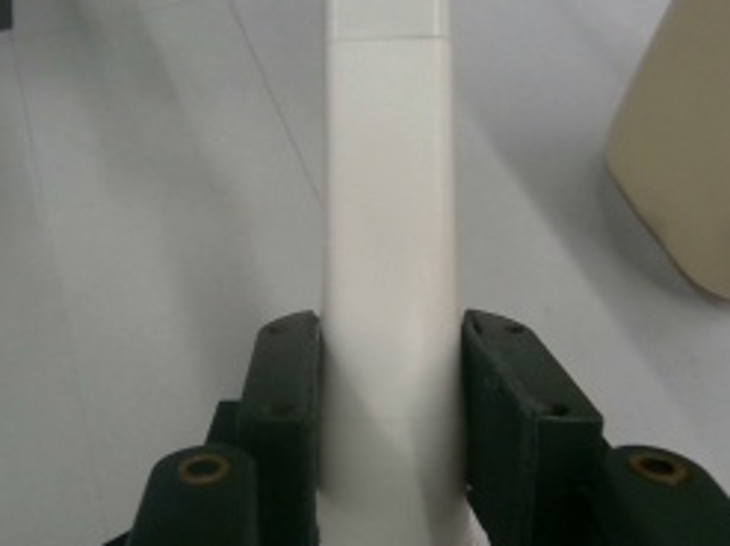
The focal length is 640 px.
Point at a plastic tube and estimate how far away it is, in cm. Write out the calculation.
Pixel: (388, 273)
Endpoints: (326, 275), (456, 275)
Span in the image = 456 - 326 = 130 px
Actual span ≈ 1.7 cm
Depth = focal length · actual span / span in the image = 640 · 1.7 / 130 = 8.4 cm
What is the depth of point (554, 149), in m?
0.237
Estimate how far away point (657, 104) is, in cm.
19.0
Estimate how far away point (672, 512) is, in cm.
6.2
